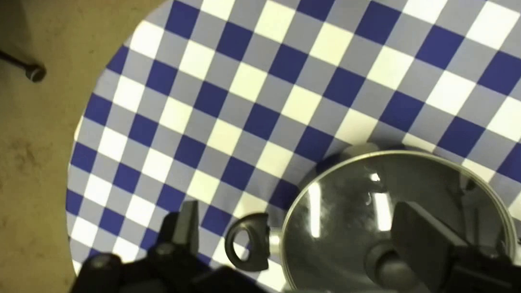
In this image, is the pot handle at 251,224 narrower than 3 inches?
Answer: Yes.
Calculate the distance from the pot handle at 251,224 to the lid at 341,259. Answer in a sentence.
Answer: The pot handle at 251,224 and the lid at 341,259 are 4.8 inches apart.
